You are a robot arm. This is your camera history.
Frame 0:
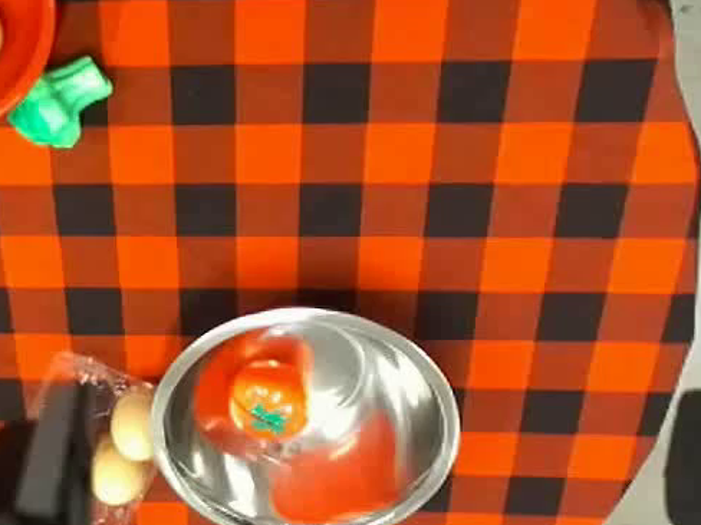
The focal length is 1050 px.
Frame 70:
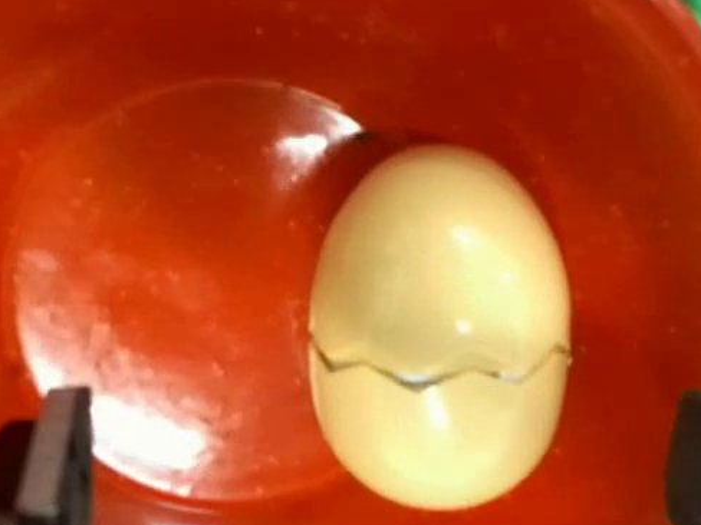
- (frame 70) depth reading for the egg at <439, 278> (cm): 17.4
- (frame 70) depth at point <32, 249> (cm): 20.3
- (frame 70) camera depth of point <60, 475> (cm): 12.4
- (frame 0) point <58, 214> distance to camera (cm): 68.8
